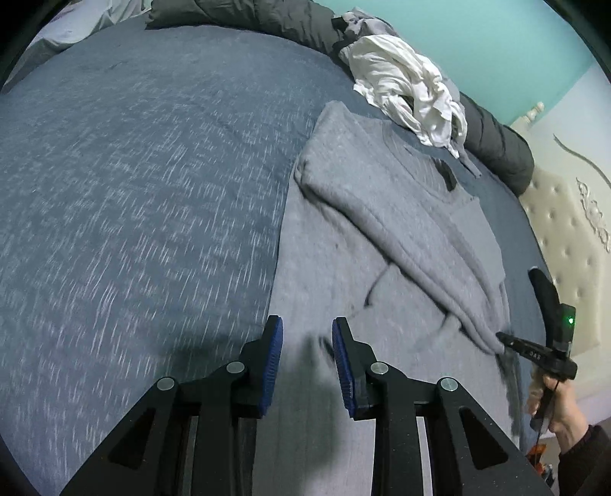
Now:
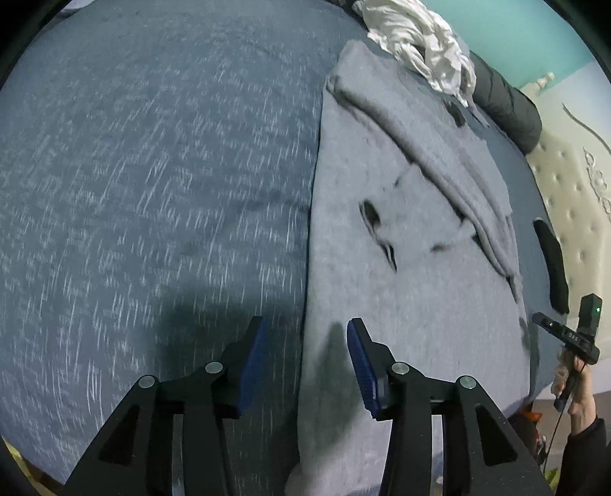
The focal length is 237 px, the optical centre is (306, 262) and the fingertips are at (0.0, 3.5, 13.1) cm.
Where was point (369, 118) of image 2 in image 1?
[340, 215]
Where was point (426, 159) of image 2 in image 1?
[407, 257]
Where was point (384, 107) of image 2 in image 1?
[358, 201]
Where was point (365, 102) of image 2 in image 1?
[335, 198]
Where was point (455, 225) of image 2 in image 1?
[436, 325]
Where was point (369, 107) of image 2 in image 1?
[339, 204]
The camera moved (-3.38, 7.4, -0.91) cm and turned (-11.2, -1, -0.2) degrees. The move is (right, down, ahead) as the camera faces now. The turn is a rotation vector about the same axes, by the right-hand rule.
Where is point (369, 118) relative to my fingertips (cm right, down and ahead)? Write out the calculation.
In image 1: (340, 215)
Lens distortion: too large to triangulate
Depth ≈ 23.2 cm
Right of the camera ≈ 7.3 cm
Down from the camera ≈ -16.9 cm
Offset = (right, down, depth) - fingertips = (7.3, -16.9, 23.2) - (0.0, 3.5, 13.1) = (7.3, -20.4, 10.1) cm
Between the fingers? no
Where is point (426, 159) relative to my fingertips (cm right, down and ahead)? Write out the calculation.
In image 1: (407, 257)
Lens distortion: too large to triangulate
Depth ≈ 24.3 cm
Right of the camera ≈ 14.7 cm
Down from the camera ≈ -12.7 cm
Offset = (right, down, depth) - fingertips = (14.7, -12.7, 24.3) - (0.0, 3.5, 13.1) = (14.7, -16.2, 11.2) cm
Between the fingers? no
